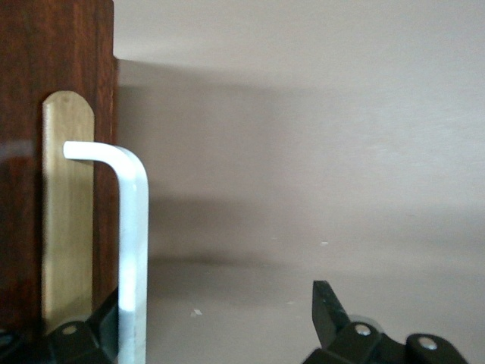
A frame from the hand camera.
Sideways distance, fingertips to the white bar near (125,163)? No need to be exact.

left: 4 cm

